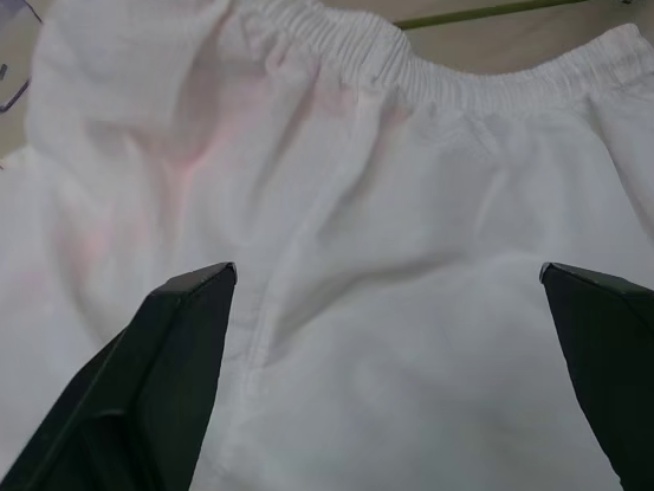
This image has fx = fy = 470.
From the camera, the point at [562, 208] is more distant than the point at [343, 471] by 3.9 cm.
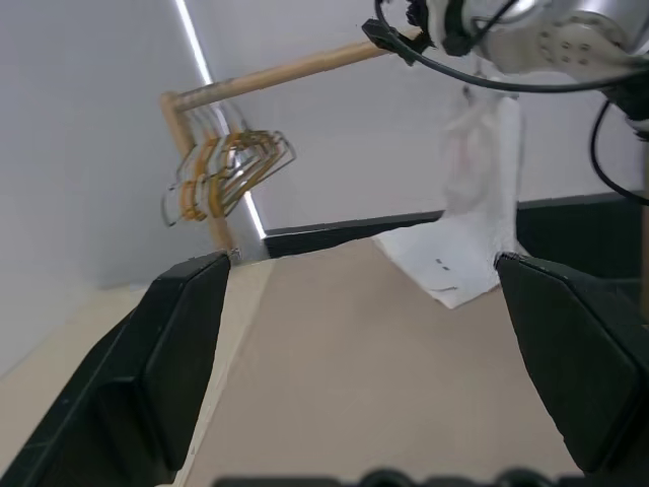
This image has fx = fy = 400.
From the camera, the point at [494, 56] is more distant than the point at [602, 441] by 27.8 cm.
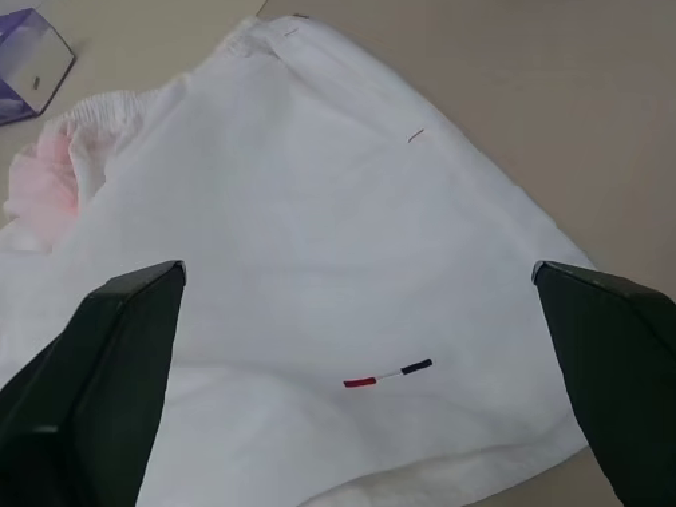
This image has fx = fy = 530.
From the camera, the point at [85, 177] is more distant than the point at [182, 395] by 12.0 cm.
